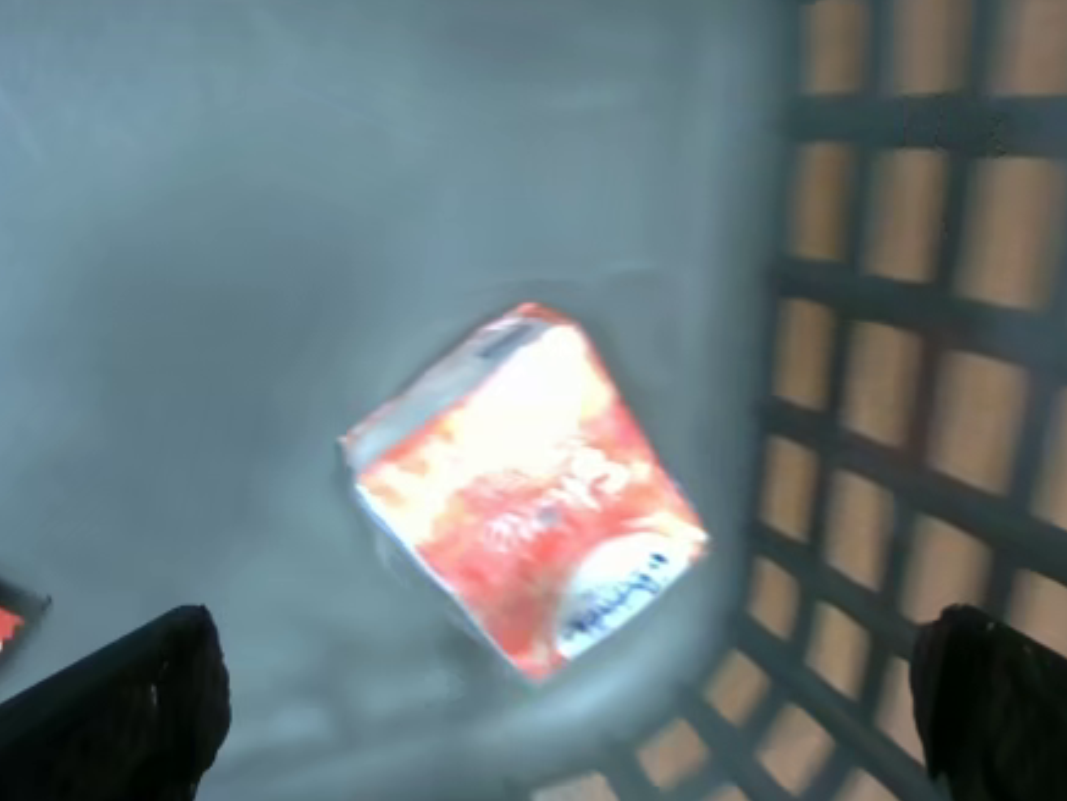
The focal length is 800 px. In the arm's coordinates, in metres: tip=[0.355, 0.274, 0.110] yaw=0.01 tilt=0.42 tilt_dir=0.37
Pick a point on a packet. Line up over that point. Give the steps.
Packet: pixel (513, 484)
Spot straight below the gripper: (447, 442)
Error right in the image: about 0.013 m
Error up in the image: about -0.011 m
Image right, in the arm's axes = (cos(yaw), sin(yaw)) = (cos(0.01), sin(0.01)) = (1.000, 0.010)
Image up, in the arm's axes = (-sin(yaw), cos(yaw)) = (-0.010, 1.000)
Move = error right * image right + error up * image up = 0.013 * (1.000, 0.010) + (-0.011) * (-0.010, 1.000) = (0.013, -0.011) m
Target = tip + move = (0.355, 0.274) + (0.013, -0.011) = (0.368, 0.263) m
Length of the move = sqrt(0.013^2 + (-0.011)^2) = 0.017 m
Lined up before moving (within 0.02 m)? 0.017 < 0.02, so yes
